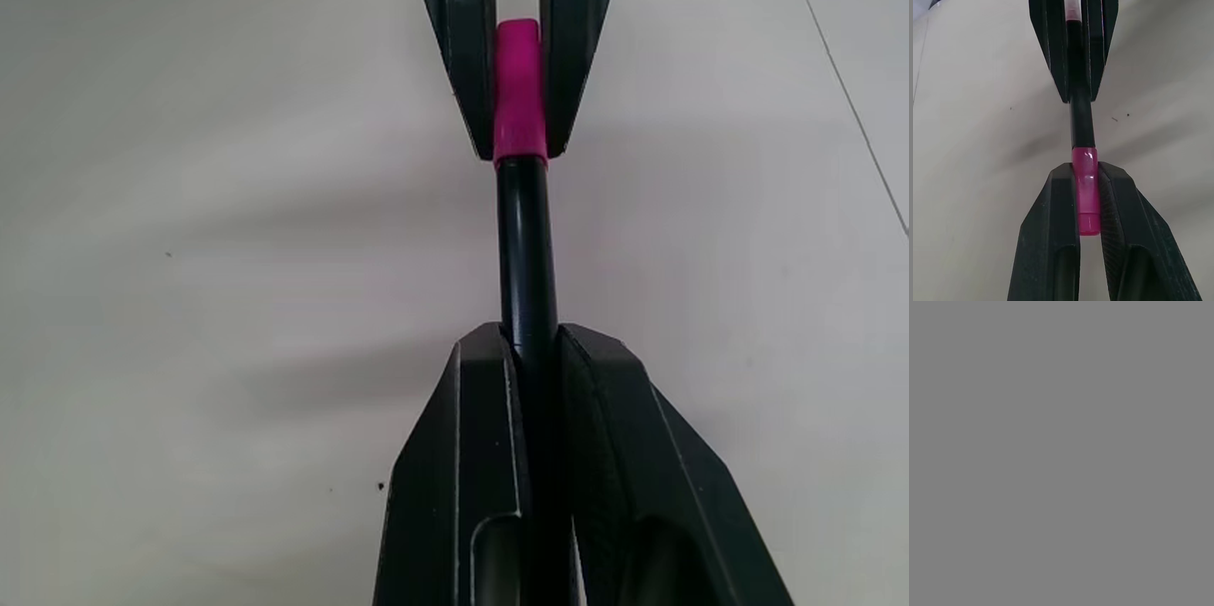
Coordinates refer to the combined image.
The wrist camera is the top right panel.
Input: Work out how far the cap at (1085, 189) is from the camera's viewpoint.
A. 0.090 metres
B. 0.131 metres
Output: A.
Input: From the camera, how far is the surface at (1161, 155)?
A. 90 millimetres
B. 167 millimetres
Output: B.
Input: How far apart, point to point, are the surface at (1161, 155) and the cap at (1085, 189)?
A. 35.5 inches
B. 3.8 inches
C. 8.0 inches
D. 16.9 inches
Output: B.
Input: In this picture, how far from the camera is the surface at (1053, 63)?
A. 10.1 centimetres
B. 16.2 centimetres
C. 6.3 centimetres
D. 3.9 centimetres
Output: A.
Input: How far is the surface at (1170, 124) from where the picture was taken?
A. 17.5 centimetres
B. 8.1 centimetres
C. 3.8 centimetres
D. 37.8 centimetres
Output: A.
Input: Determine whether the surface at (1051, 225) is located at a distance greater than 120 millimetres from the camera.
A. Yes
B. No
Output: B.
